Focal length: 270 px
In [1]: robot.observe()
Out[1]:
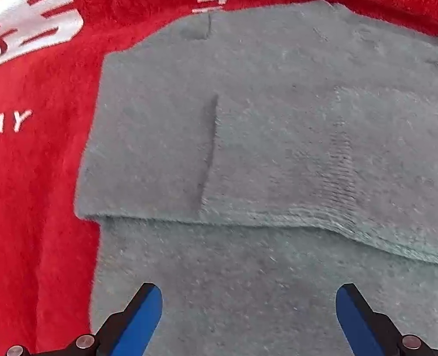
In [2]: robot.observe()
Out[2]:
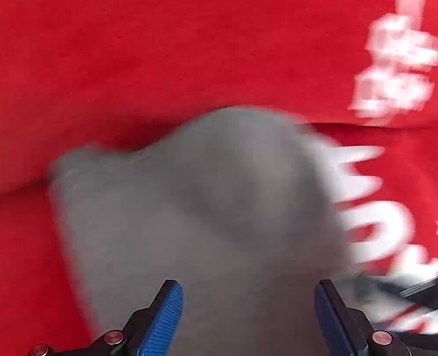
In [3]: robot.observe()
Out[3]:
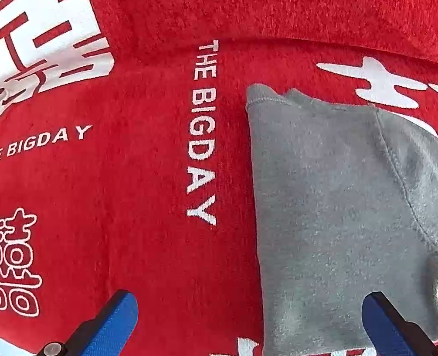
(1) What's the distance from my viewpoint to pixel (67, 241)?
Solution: about 338 mm
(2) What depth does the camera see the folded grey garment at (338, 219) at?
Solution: about 229 mm
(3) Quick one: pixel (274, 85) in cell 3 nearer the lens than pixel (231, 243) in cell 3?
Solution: no
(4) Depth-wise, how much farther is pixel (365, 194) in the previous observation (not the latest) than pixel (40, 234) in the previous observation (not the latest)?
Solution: about 80 mm
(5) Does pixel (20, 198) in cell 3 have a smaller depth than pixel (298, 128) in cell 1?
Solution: no
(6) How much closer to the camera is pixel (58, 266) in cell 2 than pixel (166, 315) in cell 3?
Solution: 45 mm
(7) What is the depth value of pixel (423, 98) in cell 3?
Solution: about 317 mm
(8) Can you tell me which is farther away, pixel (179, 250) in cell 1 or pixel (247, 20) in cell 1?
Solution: pixel (247, 20) in cell 1
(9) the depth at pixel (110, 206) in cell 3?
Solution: about 351 mm
